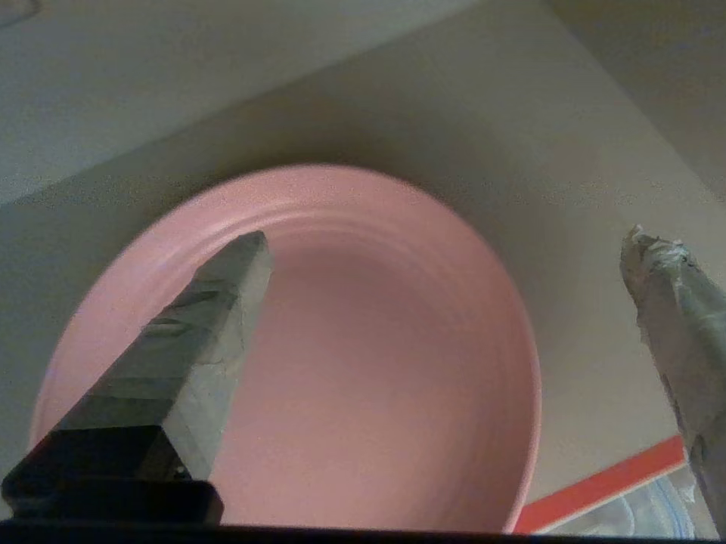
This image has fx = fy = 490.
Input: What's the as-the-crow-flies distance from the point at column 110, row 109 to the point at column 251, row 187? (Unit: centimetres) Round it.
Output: 11 centimetres.
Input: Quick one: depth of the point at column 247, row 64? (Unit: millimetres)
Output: 290 millimetres.
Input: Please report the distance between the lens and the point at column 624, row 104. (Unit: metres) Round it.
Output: 0.23 metres.
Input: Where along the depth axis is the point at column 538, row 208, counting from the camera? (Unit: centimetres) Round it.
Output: 22 centimetres.
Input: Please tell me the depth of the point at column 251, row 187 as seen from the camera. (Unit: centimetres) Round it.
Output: 24 centimetres.
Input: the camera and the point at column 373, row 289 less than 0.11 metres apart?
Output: No.
